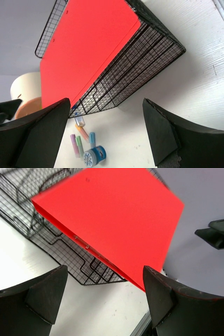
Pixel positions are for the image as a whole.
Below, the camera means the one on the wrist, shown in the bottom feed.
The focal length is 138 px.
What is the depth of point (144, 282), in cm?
14.2
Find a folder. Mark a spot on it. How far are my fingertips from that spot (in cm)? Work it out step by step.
Where the fingertips would meet: at (104, 269), depth: about 14.9 cm
Folder: at (112, 220), depth: about 25.1 cm
Ahead = object depth - fingertip depth = 25.1 - 14.9 = 10.2 cm
Right of the fingertips: about 1.0 cm
Down from the fingertips: about -7.6 cm
Total distance = sqrt(ahead^2 + right^2 + down^2) = sqrt(10.2^2 + 1.0^2 + (-7.6)^2) = 12.8 cm
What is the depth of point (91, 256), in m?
0.48
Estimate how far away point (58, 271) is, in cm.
12.5
